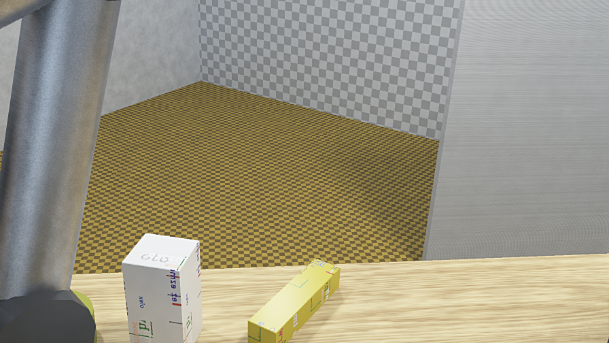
[request] what depth is the spot at (162, 292) at
Measure in centimetres. Return JSON.
[reply] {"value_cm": 72.4}
[request] is the camera less than 100 cm away from the spot at (191, 265)
Return JSON.
[reply] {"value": true}
[request] please estimate depth for the box at (294, 304)
Measure in centimetres. Return JSON.
[reply] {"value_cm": 82.2}
[request] Work out whether the spot at (132, 239) or the spot at (279, 293) is the more distant one. Return JSON.
[reply] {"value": "spot at (132, 239)"}
[request] Pick the farther one: the spot at (53, 318) or the spot at (558, 238). Return JSON.
[reply] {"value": "spot at (558, 238)"}
[request] What distance separates the spot at (195, 214) from the camera (centimetres)? Return JSON.
[reply] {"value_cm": 267.2}
[request] Distance, the spot at (279, 293) to the box at (294, 304) (centimetres)? Return JSON.
[reply] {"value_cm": 3.1}
